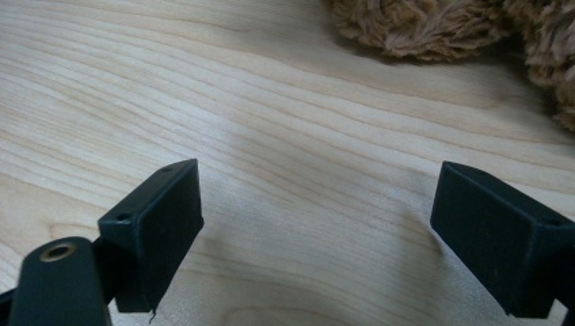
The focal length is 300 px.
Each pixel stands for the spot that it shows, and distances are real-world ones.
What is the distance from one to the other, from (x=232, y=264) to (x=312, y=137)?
6.0 cm

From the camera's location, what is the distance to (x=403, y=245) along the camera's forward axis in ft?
0.340

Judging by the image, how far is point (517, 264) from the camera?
0.063 metres

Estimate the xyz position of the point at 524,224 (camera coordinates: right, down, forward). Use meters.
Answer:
(0.050, 0.013, 0.061)

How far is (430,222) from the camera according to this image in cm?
10.7

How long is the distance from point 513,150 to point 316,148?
8.1 cm

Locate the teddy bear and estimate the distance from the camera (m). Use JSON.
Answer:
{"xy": [434, 23], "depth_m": 0.127}

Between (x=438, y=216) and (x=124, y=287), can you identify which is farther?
(x=438, y=216)

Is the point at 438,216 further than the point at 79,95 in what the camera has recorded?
No

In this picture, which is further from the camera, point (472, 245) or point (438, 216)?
point (438, 216)

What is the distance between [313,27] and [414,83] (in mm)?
64

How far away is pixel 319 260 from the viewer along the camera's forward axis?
0.102 metres

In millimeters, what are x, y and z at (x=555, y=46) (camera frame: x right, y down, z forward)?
(91, -39, 99)

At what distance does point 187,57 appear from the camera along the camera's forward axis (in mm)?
156

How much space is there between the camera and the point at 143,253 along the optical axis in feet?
0.197

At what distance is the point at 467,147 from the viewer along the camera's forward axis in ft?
0.400

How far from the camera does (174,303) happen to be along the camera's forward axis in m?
0.097

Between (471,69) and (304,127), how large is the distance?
89mm
